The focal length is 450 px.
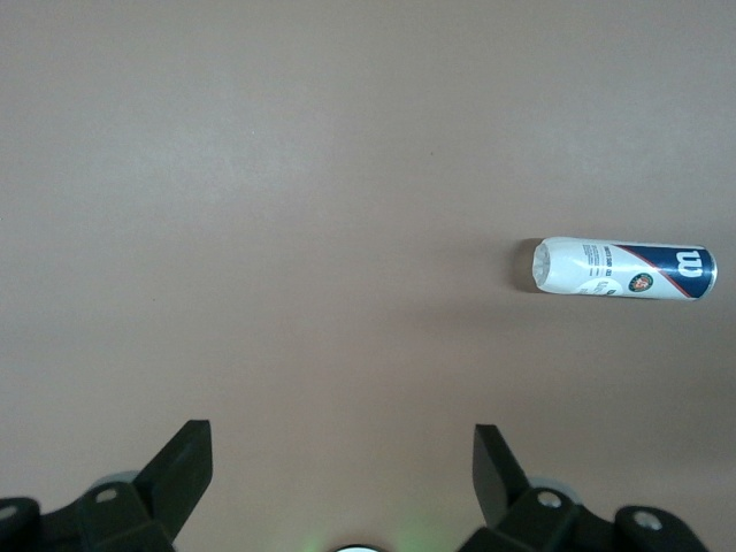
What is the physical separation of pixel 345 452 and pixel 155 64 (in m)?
0.600

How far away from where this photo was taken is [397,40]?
0.572 m

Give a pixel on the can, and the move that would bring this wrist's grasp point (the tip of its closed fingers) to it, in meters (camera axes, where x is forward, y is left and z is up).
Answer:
[622,268], offset (0.397, -0.329, 0.078)

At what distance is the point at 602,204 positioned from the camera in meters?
0.618

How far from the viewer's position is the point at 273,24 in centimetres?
56.5

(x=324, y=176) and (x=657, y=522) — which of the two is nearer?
(x=657, y=522)

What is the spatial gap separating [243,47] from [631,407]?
2.480ft

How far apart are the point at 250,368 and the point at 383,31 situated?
1.622 ft

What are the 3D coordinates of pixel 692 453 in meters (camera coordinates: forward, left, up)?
(0.692, -0.503, -0.271)

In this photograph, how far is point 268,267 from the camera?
62.2 cm

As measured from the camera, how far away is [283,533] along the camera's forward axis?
701 mm

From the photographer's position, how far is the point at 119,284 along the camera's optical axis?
62.2cm

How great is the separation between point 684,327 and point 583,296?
164 mm

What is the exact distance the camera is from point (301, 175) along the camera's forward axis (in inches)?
23.63

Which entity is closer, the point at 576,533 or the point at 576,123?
the point at 576,533

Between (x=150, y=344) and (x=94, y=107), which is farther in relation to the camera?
(x=150, y=344)

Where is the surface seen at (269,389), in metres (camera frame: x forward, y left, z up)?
(0.656, 0.150, -0.160)

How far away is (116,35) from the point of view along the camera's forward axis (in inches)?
22.16
